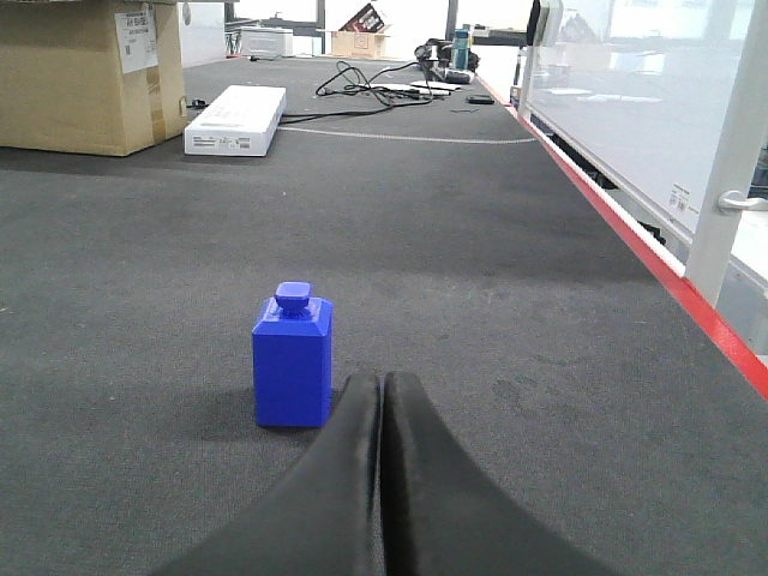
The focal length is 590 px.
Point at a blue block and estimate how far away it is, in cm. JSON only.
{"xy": [294, 359], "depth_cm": 36.7}
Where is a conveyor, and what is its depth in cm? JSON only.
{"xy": [516, 300], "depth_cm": 57.9}
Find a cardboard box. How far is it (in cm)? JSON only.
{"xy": [83, 71], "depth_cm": 96.1}
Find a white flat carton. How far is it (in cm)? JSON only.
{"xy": [234, 121], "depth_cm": 111.9}
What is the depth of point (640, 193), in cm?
85.3
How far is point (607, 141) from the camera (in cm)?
101.5
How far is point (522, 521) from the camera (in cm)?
7.4
